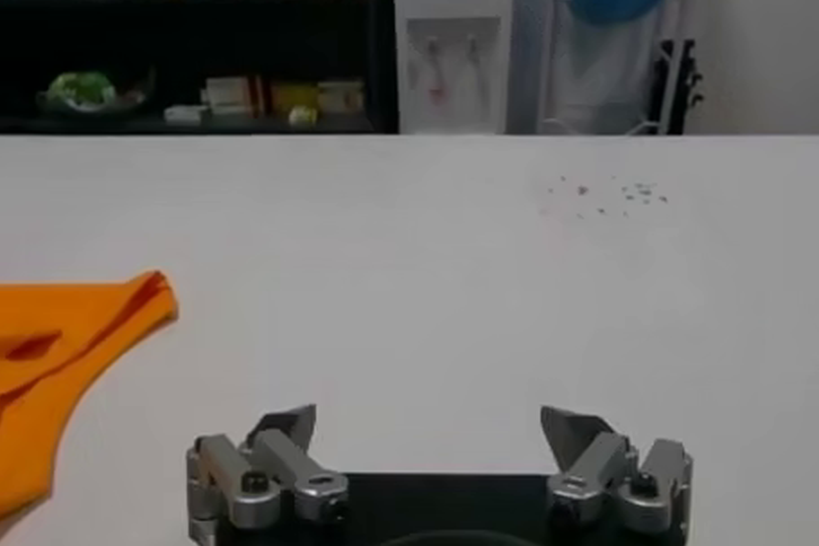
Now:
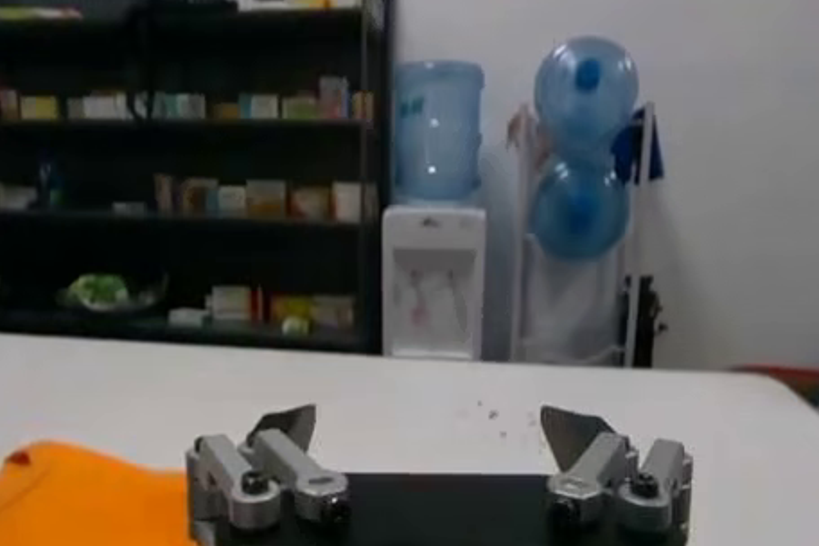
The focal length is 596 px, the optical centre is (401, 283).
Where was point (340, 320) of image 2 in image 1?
[350, 107]
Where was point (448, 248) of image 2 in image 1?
[469, 16]
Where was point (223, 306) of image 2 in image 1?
[221, 99]
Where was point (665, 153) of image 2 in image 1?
out of view
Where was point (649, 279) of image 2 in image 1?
[691, 43]
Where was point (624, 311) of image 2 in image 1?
[659, 82]
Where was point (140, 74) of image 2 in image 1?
out of view
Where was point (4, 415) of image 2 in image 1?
[36, 223]
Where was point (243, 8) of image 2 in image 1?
out of view
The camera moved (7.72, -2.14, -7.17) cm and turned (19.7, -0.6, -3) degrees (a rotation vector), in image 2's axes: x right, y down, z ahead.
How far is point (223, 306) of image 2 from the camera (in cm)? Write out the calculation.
Same point in image 1: (221, 99)
Lens distortion: small
With the camera's turn undone = (221, 99) rotated by (-19.7, 0.6, 3) degrees = (240, 301)
Disparity in x = 240 − 223 = 17 px
Pixels from centre = 240 − 401 = -161 px
Depth = (focal length × move right − pixels from centre × move ahead) ÷ disparity = (596 × 7.72 − (-161) × (-7.17)) ÷ 17 = (4601.12 − 1154.37) ÷ 17 = 3446.75 ÷ 17 = 202.8 cm
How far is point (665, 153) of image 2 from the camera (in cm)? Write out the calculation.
Same point in image 1: out of view, so can't triangulate
Depth by eye ≈ 186.5 cm
